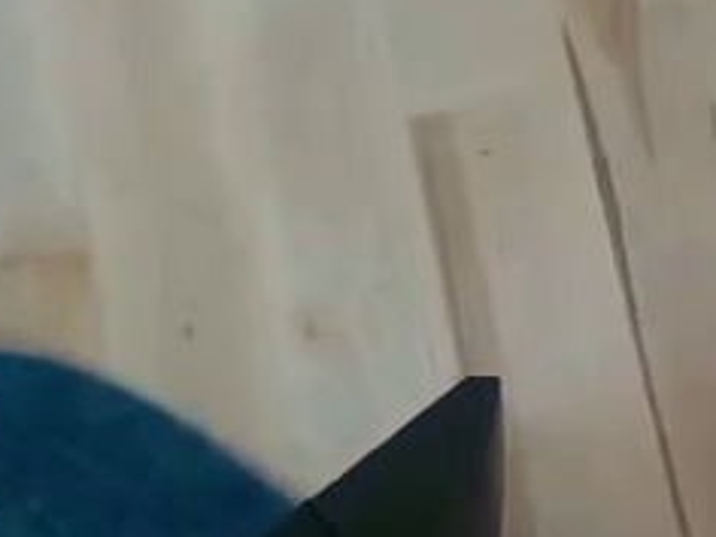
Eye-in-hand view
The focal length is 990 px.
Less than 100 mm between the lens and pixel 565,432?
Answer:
no
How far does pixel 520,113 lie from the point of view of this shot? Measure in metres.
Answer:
0.247 m
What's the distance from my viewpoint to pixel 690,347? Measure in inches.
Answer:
9.0 in
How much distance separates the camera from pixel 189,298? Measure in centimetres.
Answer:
26.5 cm
